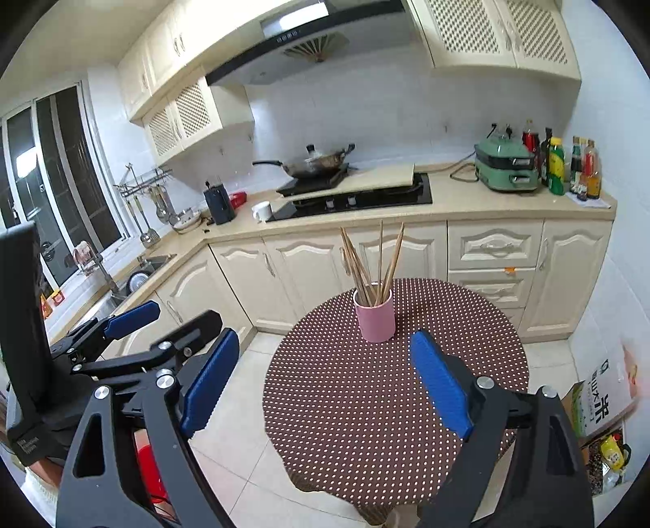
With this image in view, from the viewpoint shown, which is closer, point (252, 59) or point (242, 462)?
point (252, 59)

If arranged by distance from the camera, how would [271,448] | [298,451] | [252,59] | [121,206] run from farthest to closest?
[121,206], [271,448], [252,59], [298,451]

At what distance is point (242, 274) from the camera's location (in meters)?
1.34

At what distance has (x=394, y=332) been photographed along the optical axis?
52.9 centimetres

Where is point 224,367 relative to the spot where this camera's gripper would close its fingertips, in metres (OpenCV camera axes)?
(-0.043, 0.007, -0.036)

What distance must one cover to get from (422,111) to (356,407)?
1301 millimetres

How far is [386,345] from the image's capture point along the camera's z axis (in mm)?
507

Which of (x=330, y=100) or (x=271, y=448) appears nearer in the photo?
(x=271, y=448)

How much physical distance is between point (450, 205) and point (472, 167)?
526 mm

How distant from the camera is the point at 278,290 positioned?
4.300 ft

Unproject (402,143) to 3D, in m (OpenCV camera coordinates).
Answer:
(0.416, -0.649, 1.179)

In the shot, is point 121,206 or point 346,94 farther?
point 121,206

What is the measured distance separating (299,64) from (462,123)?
2.943ft

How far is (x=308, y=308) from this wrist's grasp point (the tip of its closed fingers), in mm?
1204

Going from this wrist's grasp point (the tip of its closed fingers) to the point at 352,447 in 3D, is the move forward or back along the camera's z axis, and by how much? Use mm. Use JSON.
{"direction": "forward", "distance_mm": 204}

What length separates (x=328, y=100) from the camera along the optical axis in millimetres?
1159

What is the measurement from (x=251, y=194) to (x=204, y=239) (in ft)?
1.93

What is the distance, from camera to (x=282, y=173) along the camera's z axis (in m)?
1.53

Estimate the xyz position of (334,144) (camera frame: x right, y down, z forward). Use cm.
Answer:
(6.0, -68.4, 130.7)

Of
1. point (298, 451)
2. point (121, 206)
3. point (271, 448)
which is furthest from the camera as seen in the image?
point (121, 206)

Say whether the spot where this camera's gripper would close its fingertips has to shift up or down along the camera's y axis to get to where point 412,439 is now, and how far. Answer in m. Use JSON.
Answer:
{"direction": "down", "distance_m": 0.248}

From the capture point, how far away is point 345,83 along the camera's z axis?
1073 mm

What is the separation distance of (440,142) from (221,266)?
1.39 metres

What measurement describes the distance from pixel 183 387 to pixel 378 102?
1.39 metres

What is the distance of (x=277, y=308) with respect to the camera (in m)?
1.42

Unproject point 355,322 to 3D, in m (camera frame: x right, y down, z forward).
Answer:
(0.076, 0.140, 0.591)

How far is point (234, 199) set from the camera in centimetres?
158.0
